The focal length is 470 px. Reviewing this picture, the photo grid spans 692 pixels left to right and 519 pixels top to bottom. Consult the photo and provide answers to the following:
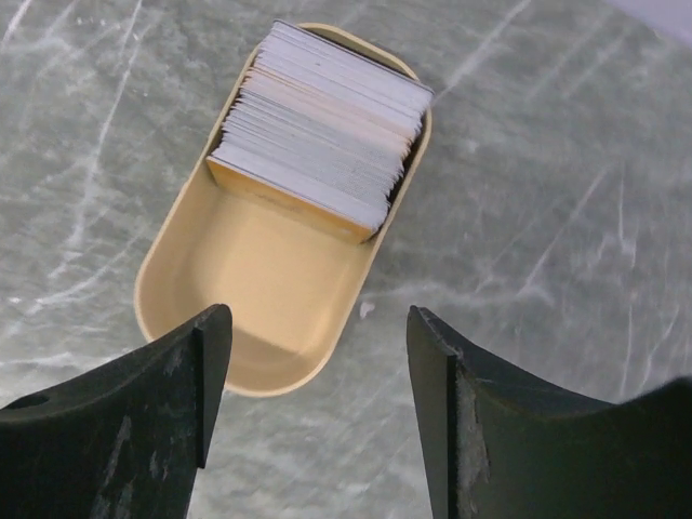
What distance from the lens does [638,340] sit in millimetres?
300

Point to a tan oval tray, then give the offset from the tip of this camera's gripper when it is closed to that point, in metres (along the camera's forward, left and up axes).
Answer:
(258,292), offset (0.119, 0.041, -0.001)

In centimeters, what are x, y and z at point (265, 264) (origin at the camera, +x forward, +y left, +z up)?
(27.0, 4.7, -0.3)

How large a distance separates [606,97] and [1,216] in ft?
1.238

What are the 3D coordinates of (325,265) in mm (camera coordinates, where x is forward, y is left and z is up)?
(273, 12, -3)

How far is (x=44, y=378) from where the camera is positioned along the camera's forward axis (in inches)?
10.06

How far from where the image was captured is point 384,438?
0.906ft

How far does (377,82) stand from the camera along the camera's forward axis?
22.7 centimetres

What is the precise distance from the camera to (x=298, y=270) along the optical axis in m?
0.272

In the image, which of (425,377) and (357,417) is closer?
(425,377)

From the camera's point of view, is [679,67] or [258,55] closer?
[258,55]

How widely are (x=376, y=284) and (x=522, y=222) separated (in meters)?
0.101

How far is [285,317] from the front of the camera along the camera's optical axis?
269mm

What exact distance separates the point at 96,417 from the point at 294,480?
0.744 feet

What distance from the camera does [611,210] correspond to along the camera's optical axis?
30.3 cm

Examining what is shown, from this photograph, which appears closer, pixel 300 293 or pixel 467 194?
pixel 300 293

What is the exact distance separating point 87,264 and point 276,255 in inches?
4.22

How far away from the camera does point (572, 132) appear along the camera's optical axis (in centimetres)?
30.4

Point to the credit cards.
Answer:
(318, 124)
